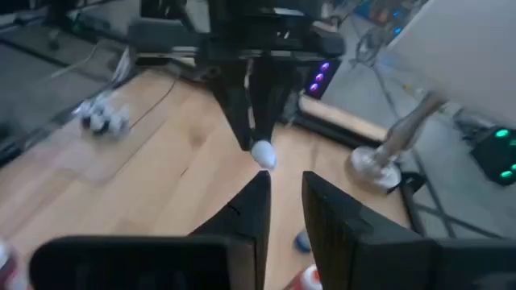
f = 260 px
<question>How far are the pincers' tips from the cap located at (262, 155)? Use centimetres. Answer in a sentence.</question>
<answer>The gap between the jaw tips and the cap located at (262, 155) is about 9.6 cm.</answer>
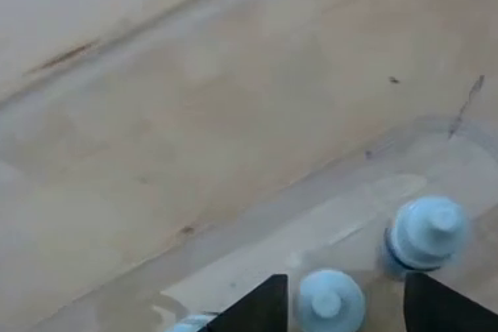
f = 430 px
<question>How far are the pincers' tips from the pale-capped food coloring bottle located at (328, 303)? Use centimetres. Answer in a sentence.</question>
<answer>The gap between the jaw tips and the pale-capped food coloring bottle located at (328, 303) is about 0.7 cm.</answer>
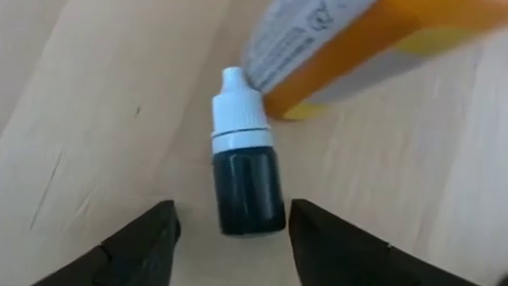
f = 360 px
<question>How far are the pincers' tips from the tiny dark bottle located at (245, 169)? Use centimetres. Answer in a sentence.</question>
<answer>The gap between the jaw tips and the tiny dark bottle located at (245, 169) is about 2.4 cm.</answer>
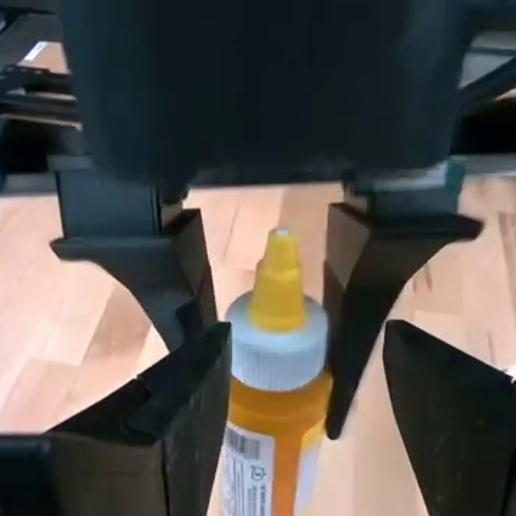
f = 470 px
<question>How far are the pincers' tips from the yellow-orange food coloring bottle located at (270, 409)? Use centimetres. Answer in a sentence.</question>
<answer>The gap between the jaw tips and the yellow-orange food coloring bottle located at (270, 409) is about 2.7 cm.</answer>
